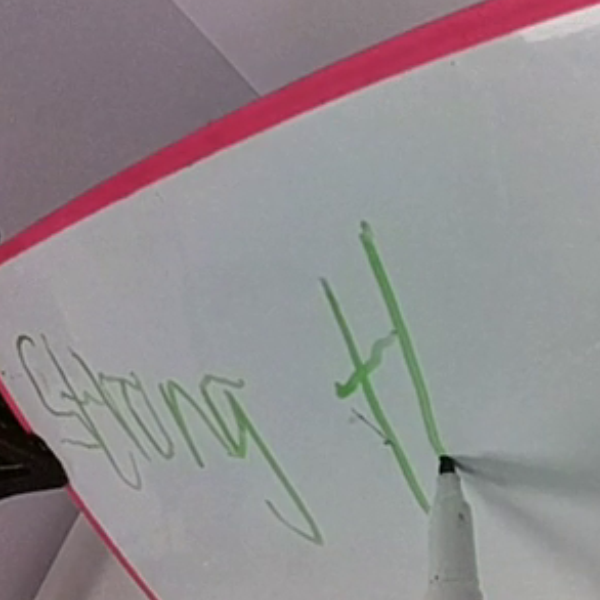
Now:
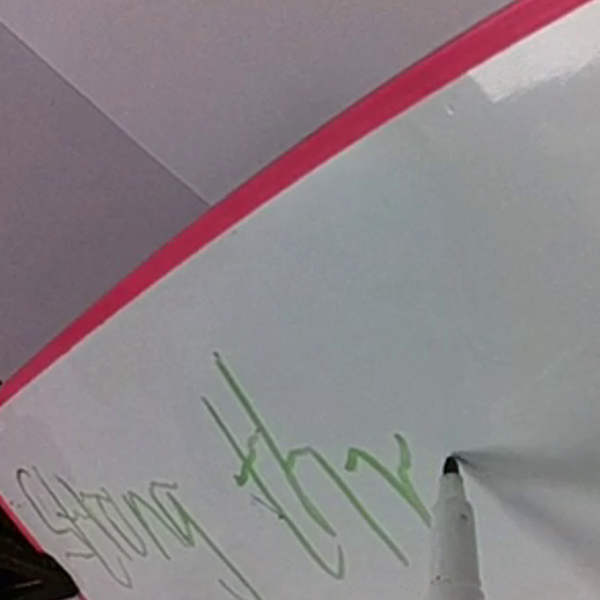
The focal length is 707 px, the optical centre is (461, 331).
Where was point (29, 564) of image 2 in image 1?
[12, 445]
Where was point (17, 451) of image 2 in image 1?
[15, 315]
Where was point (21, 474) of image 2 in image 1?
[23, 341]
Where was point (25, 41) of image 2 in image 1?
out of view
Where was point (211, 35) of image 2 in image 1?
out of view
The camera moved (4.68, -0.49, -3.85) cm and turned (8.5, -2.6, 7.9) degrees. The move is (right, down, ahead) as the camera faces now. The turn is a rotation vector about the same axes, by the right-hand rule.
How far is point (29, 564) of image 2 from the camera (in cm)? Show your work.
Same point in image 1: (12, 445)
Lens distortion: too large to triangulate
Depth by eye ≈ 27.6 cm
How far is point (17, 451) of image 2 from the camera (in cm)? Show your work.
Same point in image 1: (15, 315)
Lens distortion: too large to triangulate
Depth by eye ≈ 23.9 cm
